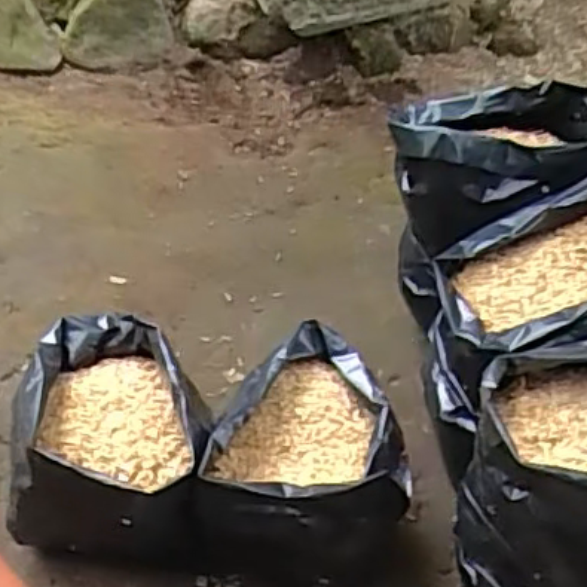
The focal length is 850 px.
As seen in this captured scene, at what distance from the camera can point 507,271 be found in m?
0.607

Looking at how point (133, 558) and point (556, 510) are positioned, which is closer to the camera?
point (556, 510)

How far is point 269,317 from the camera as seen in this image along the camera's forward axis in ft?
2.535

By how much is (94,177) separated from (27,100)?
0.167 metres

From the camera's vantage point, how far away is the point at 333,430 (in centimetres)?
59.3

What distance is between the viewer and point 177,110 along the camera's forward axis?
98.5 centimetres

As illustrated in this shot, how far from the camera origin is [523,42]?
102.9 centimetres

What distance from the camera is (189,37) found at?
39.34 inches

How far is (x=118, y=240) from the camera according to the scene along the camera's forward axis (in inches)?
31.66

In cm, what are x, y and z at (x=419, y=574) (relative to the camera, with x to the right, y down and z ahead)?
(9.2, 20.5, 62.0)

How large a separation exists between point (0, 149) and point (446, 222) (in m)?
0.478

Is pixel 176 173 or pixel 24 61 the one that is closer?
pixel 176 173

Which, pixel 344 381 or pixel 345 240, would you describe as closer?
pixel 344 381

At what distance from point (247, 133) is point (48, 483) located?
545 mm

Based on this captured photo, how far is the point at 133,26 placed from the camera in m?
0.990

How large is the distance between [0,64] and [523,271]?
68.4 centimetres

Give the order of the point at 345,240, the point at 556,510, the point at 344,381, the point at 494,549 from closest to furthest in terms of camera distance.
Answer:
1. the point at 556,510
2. the point at 494,549
3. the point at 344,381
4. the point at 345,240

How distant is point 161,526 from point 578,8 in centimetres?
83.8

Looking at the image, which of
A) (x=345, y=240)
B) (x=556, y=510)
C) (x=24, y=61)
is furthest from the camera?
(x=24, y=61)

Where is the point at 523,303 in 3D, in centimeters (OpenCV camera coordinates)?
(15.8, 0.7, 58.8)

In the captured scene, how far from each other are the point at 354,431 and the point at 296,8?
546 mm

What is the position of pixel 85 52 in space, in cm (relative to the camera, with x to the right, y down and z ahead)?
(-24.5, -28.3, 100.0)

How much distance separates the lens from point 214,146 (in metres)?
0.922
